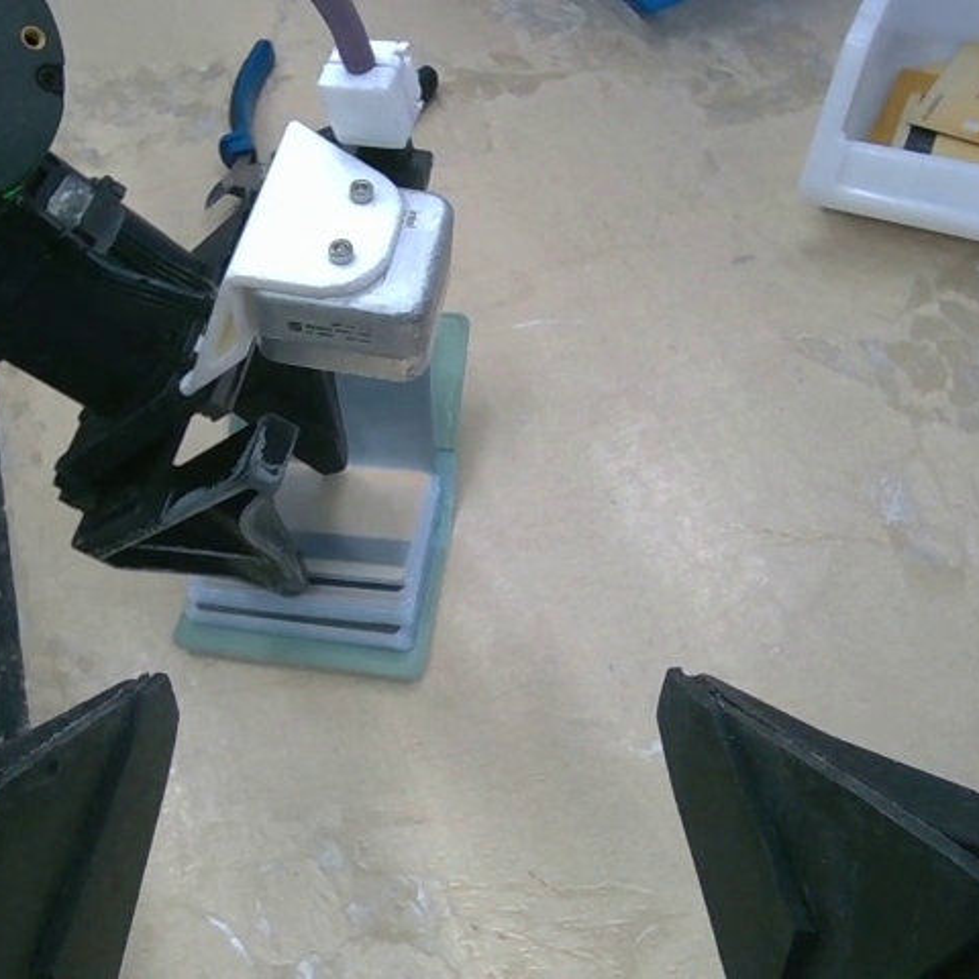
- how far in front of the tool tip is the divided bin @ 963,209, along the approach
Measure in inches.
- 10.8in.
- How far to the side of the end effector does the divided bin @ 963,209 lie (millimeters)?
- 234mm to the right.
